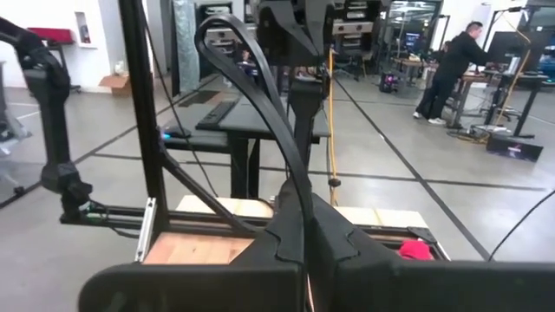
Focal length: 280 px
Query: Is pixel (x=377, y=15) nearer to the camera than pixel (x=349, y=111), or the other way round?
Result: Pixel (x=377, y=15).
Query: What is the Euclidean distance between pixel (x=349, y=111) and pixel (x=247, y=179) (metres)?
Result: ~4.38m.
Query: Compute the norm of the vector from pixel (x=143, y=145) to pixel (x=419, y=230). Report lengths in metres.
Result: ~0.76m.
